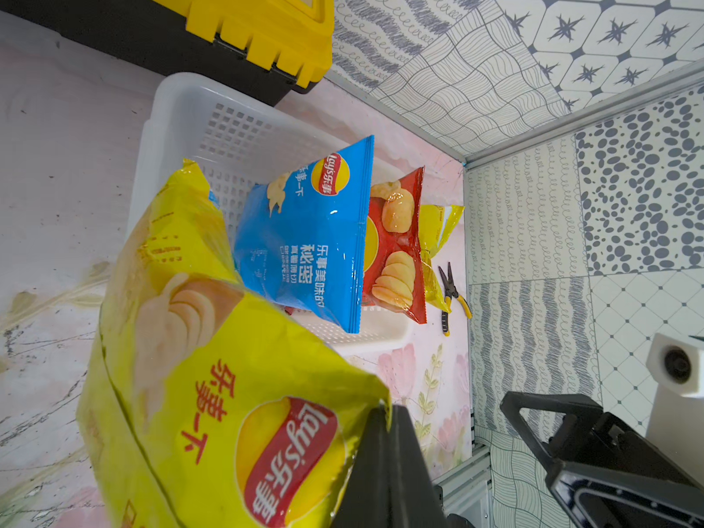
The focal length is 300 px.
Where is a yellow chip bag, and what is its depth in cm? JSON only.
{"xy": [223, 409], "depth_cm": 10.9}
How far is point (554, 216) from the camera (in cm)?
69.7
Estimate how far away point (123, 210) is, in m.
0.321
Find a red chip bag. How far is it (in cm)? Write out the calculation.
Location: (394, 279)
Opposite edges: (392, 182), (394, 311)
Apparent span = √((394 - 392)² + (311 - 182)²) = 129 px
Actual span ≈ 14.1 cm
Distance from the camera = focal length × actual span / apparent span = 300 × 14.1 / 129 = 32.8 cm
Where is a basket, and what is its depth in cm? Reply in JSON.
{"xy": [209, 125], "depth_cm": 32.0}
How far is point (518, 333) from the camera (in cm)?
72.8
